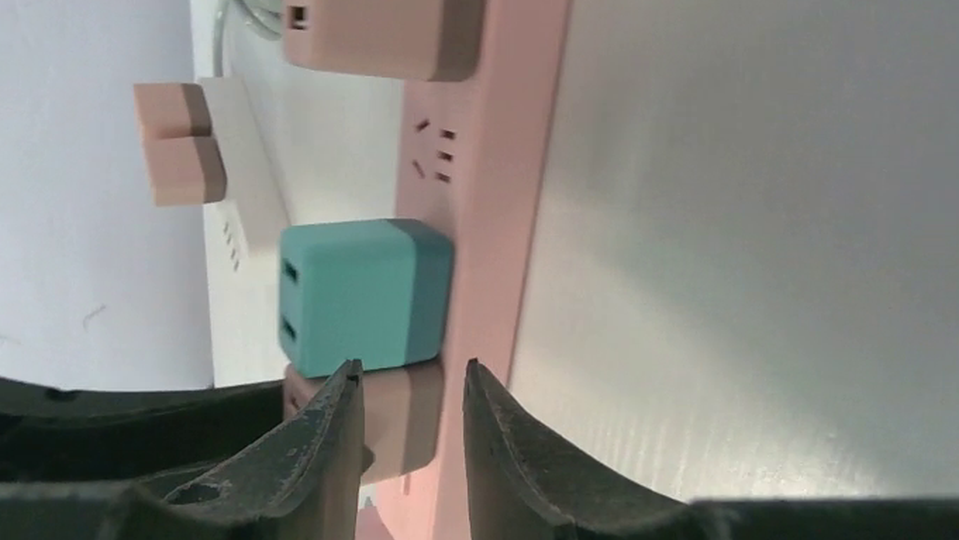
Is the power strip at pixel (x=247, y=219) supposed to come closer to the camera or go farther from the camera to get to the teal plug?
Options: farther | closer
closer

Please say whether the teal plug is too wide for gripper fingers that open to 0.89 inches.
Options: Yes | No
Yes

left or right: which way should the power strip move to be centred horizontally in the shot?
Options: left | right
right

